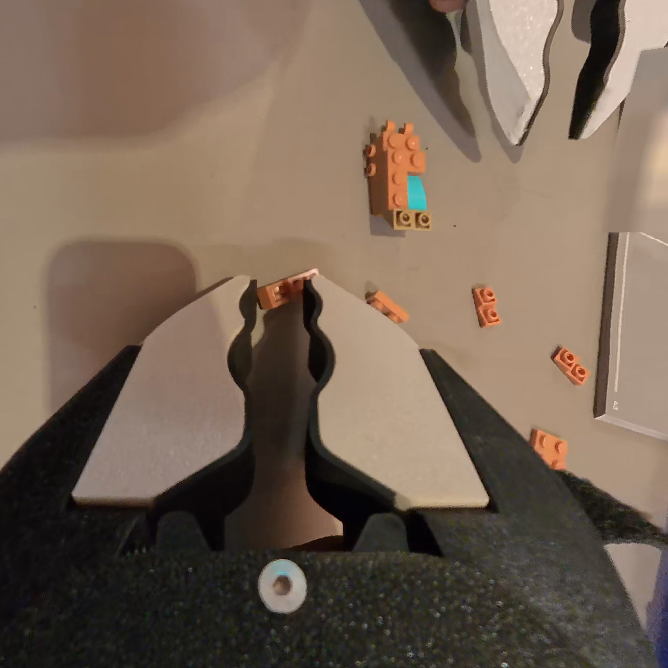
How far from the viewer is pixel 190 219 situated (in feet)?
0.454

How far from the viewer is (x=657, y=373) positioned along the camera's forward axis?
0.691 feet

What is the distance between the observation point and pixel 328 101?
0.537ft

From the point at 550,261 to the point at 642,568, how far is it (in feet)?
0.450

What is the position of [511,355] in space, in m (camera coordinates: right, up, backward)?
(0.074, -0.008, -0.185)

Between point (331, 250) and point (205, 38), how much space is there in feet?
0.321

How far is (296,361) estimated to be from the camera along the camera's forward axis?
0.149 m

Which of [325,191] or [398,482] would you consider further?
[325,191]

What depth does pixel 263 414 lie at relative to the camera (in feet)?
0.467

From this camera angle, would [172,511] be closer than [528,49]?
Yes

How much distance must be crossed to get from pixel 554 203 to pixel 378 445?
180mm

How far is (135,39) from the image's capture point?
136 millimetres

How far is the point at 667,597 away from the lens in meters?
0.201

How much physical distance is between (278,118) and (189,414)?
13.0 centimetres

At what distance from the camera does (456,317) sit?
176 millimetres

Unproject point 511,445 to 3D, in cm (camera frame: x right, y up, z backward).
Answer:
(3.1, -2.0, -7.9)

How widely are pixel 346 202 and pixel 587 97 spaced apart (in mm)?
97

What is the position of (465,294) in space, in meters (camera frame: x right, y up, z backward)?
(0.054, 0.018, -0.179)

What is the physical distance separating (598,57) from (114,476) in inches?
7.98

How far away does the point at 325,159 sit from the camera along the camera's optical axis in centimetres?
16.1
